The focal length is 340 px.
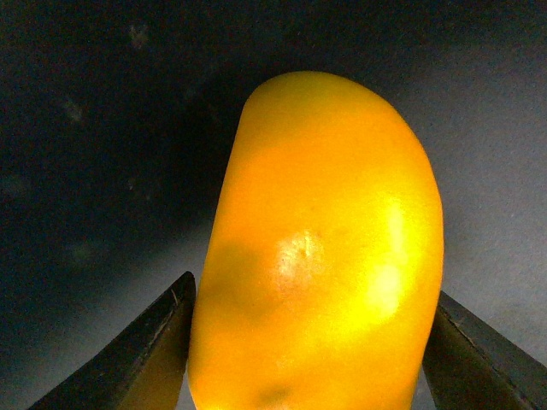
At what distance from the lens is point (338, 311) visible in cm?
6.8

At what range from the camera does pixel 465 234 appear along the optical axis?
4.43 inches

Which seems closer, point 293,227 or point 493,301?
point 293,227

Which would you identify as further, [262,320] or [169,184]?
[169,184]

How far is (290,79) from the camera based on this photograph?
3.24 inches

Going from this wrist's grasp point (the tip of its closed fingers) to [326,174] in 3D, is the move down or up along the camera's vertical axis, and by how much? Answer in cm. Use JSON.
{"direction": "up", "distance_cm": 3.0}

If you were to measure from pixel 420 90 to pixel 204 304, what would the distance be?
0.300 feet

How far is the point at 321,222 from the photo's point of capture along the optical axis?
0.070 meters

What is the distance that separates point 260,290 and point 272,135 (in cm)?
3.3

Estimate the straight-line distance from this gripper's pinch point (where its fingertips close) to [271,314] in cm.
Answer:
3.2

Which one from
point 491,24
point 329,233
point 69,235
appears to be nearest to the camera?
point 329,233

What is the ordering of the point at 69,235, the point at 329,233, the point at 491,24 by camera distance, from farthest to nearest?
1. the point at 69,235
2. the point at 491,24
3. the point at 329,233

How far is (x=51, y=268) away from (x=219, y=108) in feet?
0.326

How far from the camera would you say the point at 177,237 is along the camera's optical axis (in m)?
0.132

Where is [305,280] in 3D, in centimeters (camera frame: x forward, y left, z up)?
(6.9, -0.6, -1.5)

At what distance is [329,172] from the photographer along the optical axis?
7.0 centimetres

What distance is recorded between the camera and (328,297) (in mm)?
69

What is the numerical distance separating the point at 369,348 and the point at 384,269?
0.054ft

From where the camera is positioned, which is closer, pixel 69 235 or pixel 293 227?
pixel 293 227

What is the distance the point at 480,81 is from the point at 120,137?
0.126m

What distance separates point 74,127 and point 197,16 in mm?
64

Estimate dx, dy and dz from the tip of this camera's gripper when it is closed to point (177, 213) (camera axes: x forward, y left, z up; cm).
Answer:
(3.0, 4.5, 2.1)

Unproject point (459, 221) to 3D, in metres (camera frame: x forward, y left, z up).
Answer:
(0.112, -0.062, -0.004)

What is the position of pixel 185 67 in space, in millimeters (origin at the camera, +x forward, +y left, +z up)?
(122, 32, 51)

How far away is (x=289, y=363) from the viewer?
6.9cm

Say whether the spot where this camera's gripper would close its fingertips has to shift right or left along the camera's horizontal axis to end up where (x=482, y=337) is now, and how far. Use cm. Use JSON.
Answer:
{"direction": "right", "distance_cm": 3.7}

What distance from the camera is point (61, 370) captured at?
0.151 m
